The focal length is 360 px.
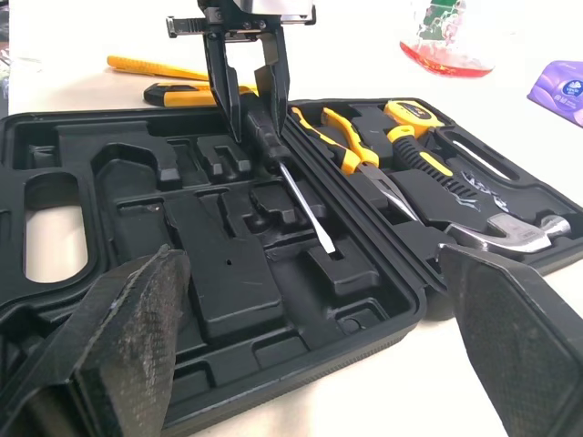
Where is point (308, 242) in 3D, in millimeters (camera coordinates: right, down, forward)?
(10, 13, 207)

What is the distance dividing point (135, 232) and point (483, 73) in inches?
24.84

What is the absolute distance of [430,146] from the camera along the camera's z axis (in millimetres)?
320

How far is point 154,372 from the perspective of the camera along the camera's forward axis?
7.1cm

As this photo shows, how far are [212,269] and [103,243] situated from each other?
0.053m

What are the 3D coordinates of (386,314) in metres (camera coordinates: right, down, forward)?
(0.049, 0.047, 0.181)

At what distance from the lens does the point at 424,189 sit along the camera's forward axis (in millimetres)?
248

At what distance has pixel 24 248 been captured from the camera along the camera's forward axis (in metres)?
0.160

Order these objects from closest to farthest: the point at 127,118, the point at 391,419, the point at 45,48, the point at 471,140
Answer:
the point at 391,419 → the point at 127,118 → the point at 471,140 → the point at 45,48

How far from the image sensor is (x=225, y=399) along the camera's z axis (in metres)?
0.124

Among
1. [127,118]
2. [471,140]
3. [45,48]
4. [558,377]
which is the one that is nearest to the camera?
[558,377]

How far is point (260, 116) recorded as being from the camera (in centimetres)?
26.3

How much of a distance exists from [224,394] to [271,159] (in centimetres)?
15.7

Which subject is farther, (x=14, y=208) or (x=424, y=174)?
(x=424, y=174)

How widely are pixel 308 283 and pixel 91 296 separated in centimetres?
13.0

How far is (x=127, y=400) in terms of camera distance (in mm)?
60

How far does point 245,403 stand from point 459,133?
298 mm

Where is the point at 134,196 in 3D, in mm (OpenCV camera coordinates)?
(-94, -15, 217)

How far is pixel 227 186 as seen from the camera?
0.239 m

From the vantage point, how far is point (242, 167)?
0.815 ft

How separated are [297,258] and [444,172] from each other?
0.141m

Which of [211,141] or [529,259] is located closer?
[529,259]

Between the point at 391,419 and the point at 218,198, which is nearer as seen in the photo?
the point at 391,419
